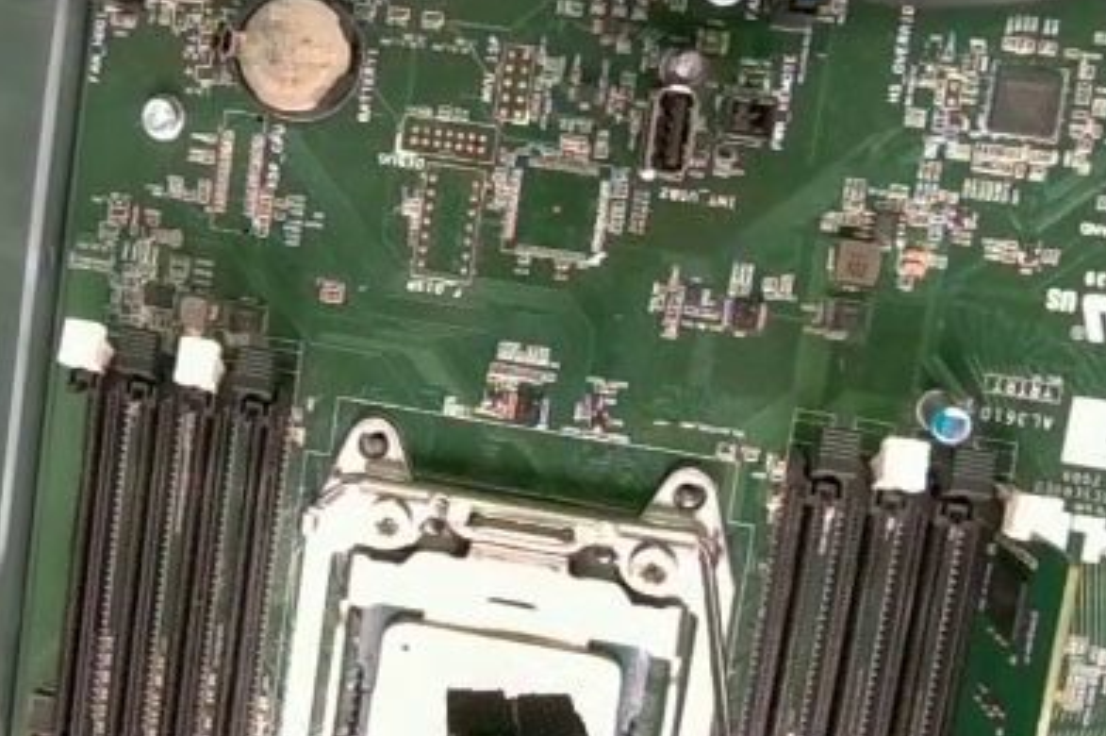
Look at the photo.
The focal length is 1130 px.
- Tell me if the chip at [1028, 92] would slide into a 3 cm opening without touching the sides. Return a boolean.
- True
